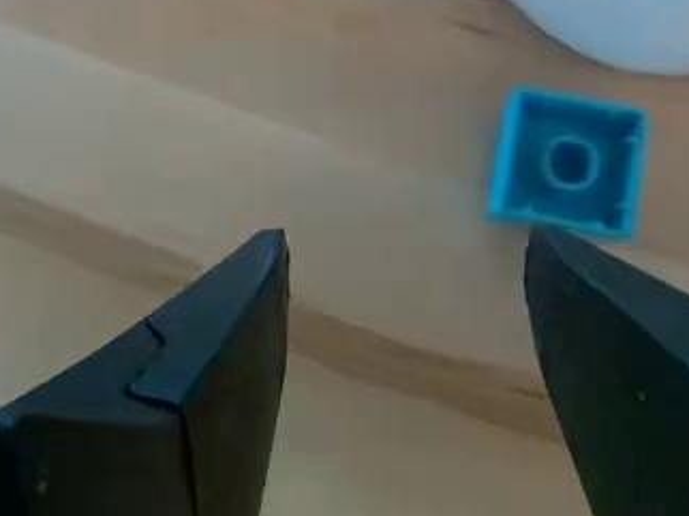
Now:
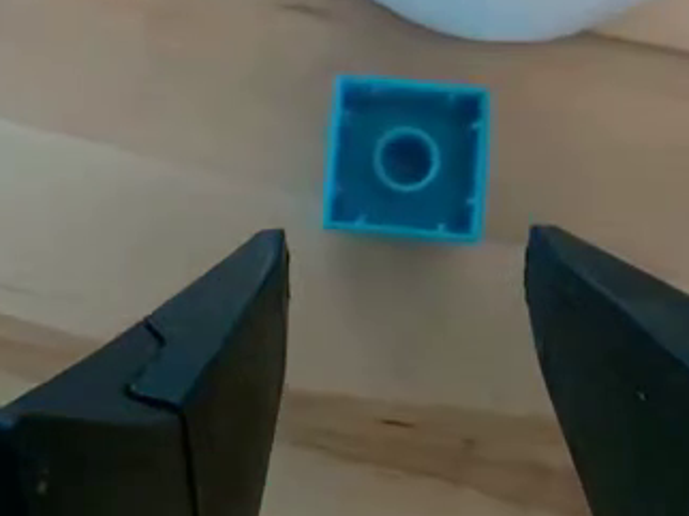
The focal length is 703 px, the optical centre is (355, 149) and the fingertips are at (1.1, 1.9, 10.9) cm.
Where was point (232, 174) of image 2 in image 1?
[410, 166]
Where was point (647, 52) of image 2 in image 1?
out of view
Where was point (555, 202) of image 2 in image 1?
out of view
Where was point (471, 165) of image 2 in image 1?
[625, 173]
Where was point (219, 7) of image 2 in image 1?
[401, 20]
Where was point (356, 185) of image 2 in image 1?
[526, 180]
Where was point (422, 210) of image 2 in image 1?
[581, 206]
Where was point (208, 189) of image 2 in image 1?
[385, 174]
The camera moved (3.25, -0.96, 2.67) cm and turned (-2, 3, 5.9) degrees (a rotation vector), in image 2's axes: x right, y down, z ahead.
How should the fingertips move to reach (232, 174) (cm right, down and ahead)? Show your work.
Match in image 1: (410, 166)
Lens distortion: small
Without the rotation = (410, 166) rotated by (2, -3, -5.9) degrees = (373, 138)
Parallax in x = 373 - 232 = 141 px
Pixels from centre = 373 - 355 = 18 px
Depth = (focal length * move right - pixels from centre * move ahead) / parallax = (703 * 3.25 - 18 * 2.67) / 141 = (2284.75 - 48.06) / 141 = 2236.69 / 141 = 15.9 cm
Right of the camera = (x - centre x) * depth / focal length = (232 - 355) * 15.9 / 703 = -2.8 cm
Down from the camera = (y - centre y) * depth / focal length = (174 - 149) * 15.9 / 703 = 0.6 cm
From the fingertips = (right, down, depth) - fingertips = (-2.8, 0.6, 15.9) - (1.1, 1.9, 10.9) = (-3.9, -1.3, 5.0) cm
Would the fingertips close on that exact spot? no
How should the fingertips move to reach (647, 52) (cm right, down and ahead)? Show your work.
Match in image 1: out of view, so can't triangulate
Depth by eye ≈ 17.0 cm
Right of the camera = (x - centre x) * depth / focal length = (647 - 355) * 17.0 / 703 = 7.1 cm
Down from the camera = (y - centre y) * depth / focal length = (52 - 149) * 17.0 / 703 = -2.3 cm
From the fingertips = (right, down, depth) - fingertips = (7.1, -2.3, 17.0) - (1.1, 1.9, 10.9) = (6.0, -4.2, 6.1) cm
Would the fingertips close on that exact spot? no
